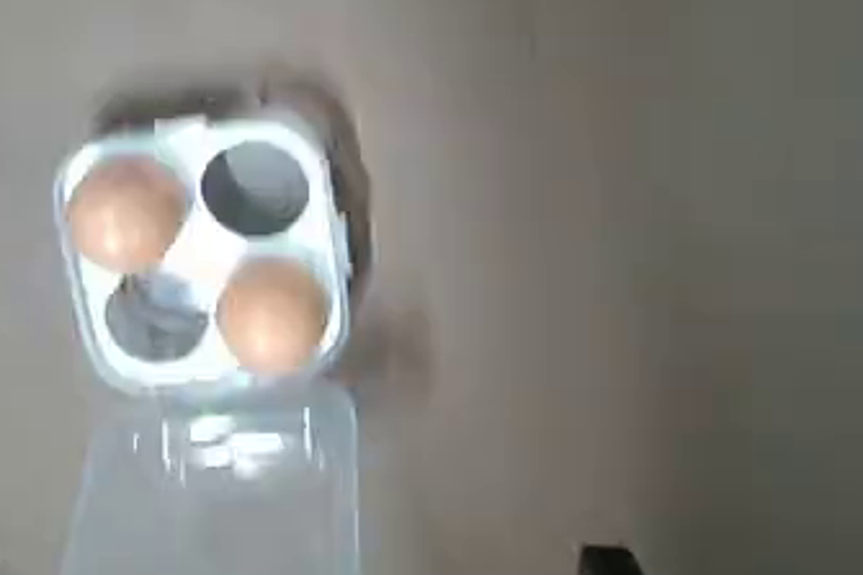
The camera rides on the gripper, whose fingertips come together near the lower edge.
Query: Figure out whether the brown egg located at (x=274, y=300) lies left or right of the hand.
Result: left
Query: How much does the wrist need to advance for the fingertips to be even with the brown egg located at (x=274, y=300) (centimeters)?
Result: 22.0 centimeters
